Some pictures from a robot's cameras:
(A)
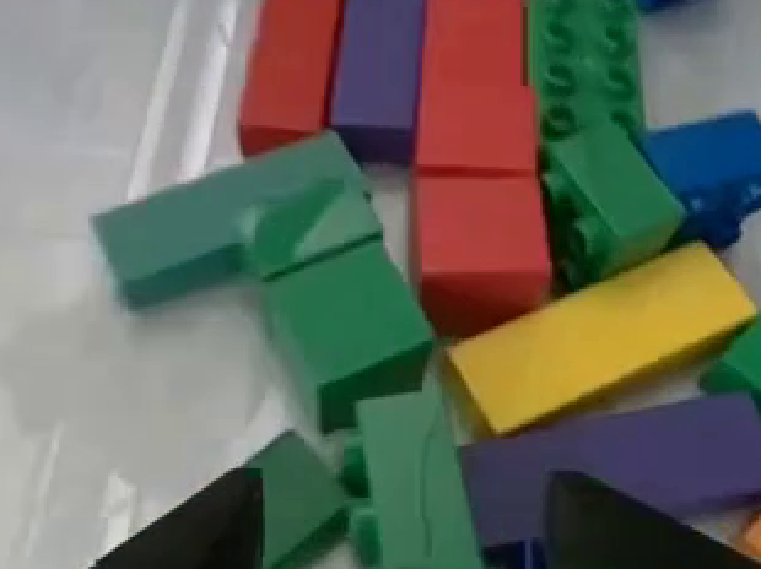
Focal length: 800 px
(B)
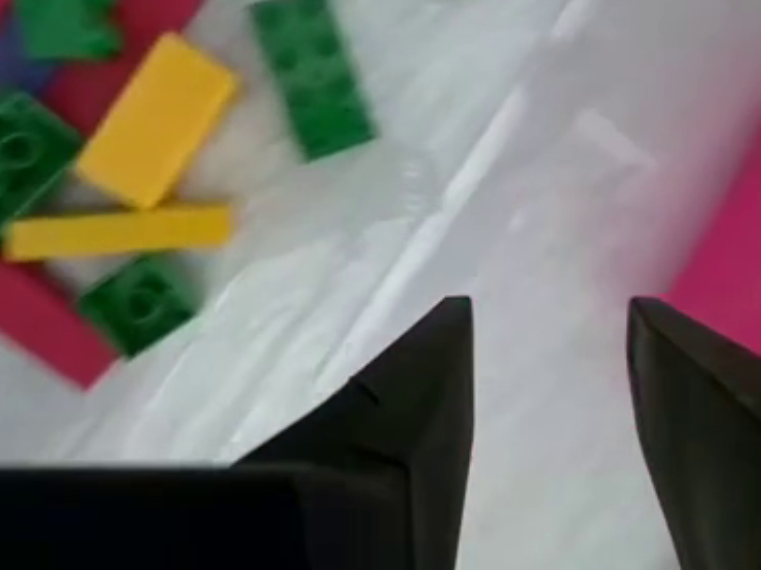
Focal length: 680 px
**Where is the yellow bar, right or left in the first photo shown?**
Right

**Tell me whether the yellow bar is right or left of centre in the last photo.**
Left

